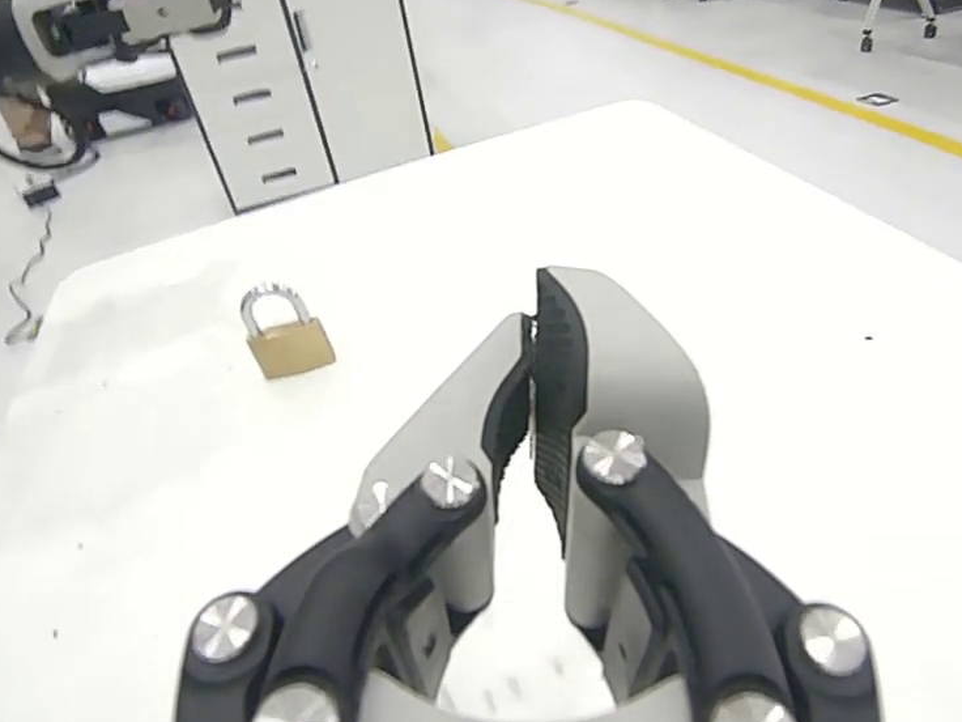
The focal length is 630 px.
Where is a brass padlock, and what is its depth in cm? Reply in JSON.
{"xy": [292, 348], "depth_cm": 38.1}
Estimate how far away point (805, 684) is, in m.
0.06
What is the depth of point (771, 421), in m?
0.30
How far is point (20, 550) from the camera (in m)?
0.31
